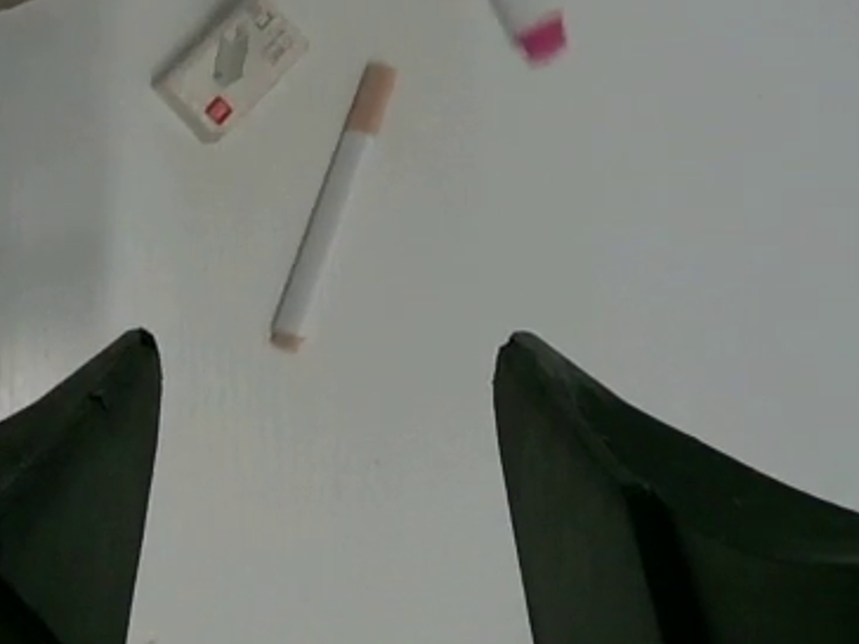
Prompt: In the unaltered camera image, is the pink cap at (546, 41) to the right or left of the gripper?
Response: right

Prompt: Suppose someone rolled the tan-capped pen at (366, 114) directly at the pink cap at (546, 41). Would it head toward the right or left of the photo?
Response: right

